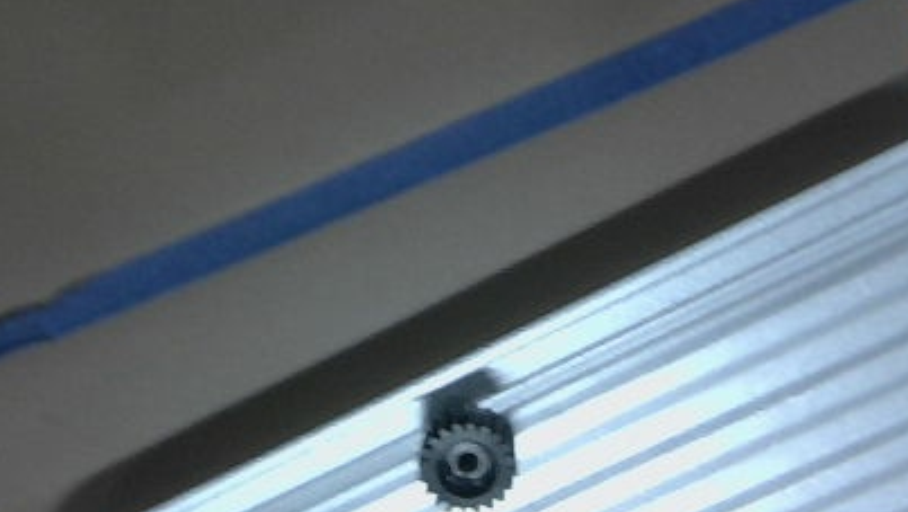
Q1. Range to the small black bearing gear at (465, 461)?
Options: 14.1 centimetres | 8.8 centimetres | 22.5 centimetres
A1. 22.5 centimetres

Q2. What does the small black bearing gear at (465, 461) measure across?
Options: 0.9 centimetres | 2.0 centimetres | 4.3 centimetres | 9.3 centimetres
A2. 2.0 centimetres

